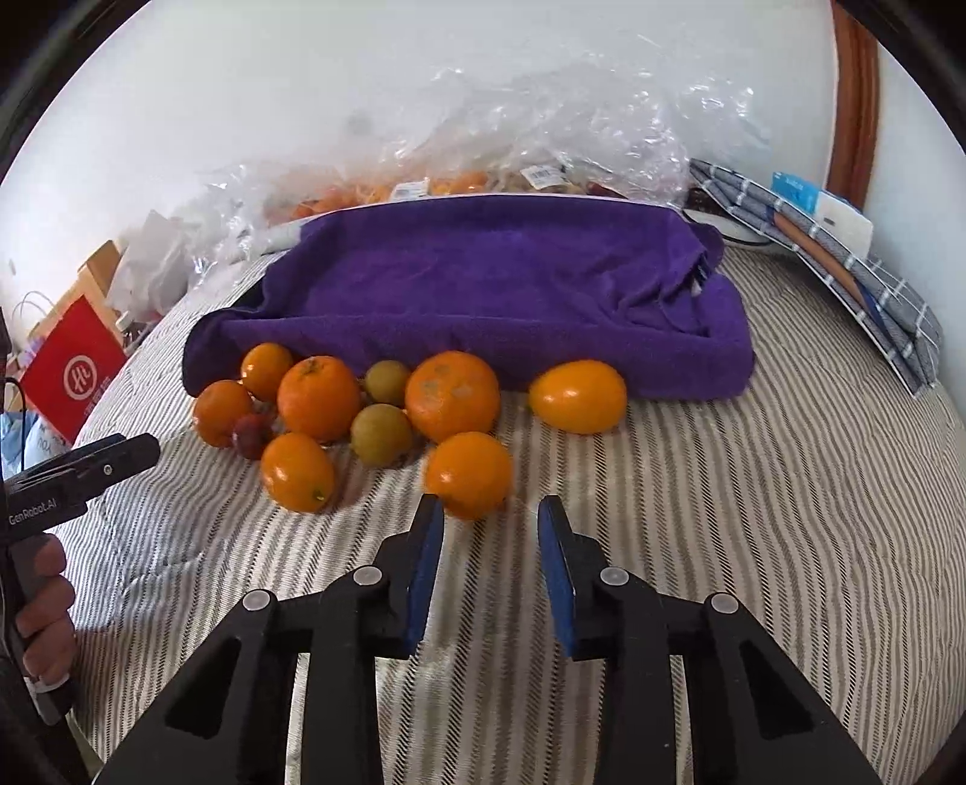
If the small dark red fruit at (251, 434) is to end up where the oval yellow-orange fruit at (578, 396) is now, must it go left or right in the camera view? right
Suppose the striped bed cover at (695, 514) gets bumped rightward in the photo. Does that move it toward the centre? no
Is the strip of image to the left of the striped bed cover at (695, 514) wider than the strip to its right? yes
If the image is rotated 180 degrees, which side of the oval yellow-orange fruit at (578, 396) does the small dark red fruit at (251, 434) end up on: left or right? right
